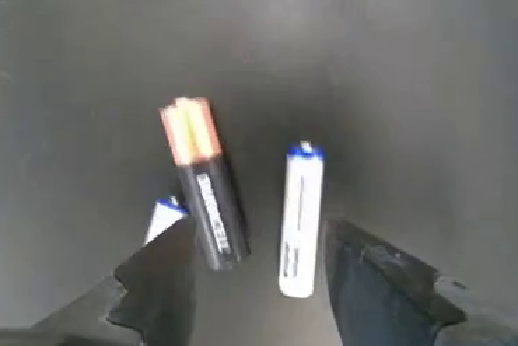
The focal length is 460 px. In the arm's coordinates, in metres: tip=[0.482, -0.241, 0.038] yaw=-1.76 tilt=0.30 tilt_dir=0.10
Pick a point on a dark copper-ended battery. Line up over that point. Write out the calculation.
Dark copper-ended battery: at (206, 203)
Where the gripper would land: (257, 214)
Gap right in the picture ≈ -0.014 m
Gap up in the picture ≈ 0.004 m
Picture right, in the arm's axes = (cos(yaw), sin(yaw)) = (cos(-1.76), sin(-1.76)) = (-0.188, -0.982)
Picture up, in the arm's axes = (-sin(yaw), cos(yaw)) = (0.982, -0.188)
Move = gap right × picture right + gap up × picture up = -0.014 × (-0.188, -0.982) + 0.004 × (0.982, -0.188) = (0.007, 0.013) m
Target = tip + move = (0.482, -0.241) + (0.007, 0.013) = (0.489, -0.228) m
Length of the move = √(0.007² + 0.013²) = 0.015 m
Lined up to begin with (within 0.02 m)? 0.015 < 0.02, so yes
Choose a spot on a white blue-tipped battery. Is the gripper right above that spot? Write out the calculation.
White blue-tipped battery: at (301, 240)
Where the gripper would land: (257, 214)
Gap right in the picture ≈ 0.013 m
Gap up in the picture ≈ -0.006 m
Picture right, in the arm's axes = (cos(yaw), sin(yaw)) = (cos(-1.76), sin(-1.76)) = (-0.188, -0.982)
Picture up, in the arm's axes = (-sin(yaw), cos(yaw)) = (0.982, -0.188)
Move = gap right × picture right + gap up × picture up = 0.013 × (-0.188, -0.982) + (-0.006) × (0.982, -0.188) = (-0.008, -0.012) m
Target = tip + move = (0.482, -0.241) + (-0.008, -0.012) = (0.474, -0.253) m
Length of the move = √((-0.008)² + (-0.012)²) = 0.014 m
Lined up (within 0.02 m)? 0.014 < 0.02, so yes
